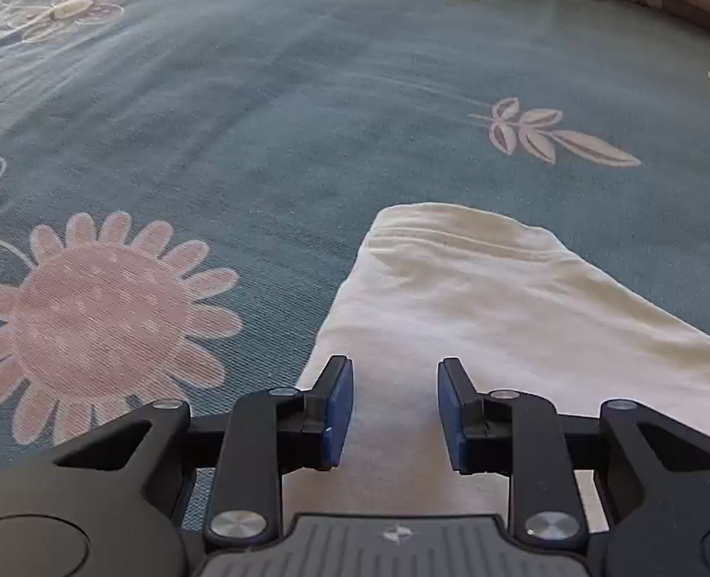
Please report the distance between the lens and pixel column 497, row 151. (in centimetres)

33.0

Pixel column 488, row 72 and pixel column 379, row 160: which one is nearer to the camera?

pixel column 379, row 160

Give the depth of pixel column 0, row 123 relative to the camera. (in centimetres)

33.3

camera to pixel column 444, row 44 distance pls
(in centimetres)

44.3

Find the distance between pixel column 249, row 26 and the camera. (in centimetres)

44.7

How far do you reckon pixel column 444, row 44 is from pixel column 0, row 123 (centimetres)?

38.9

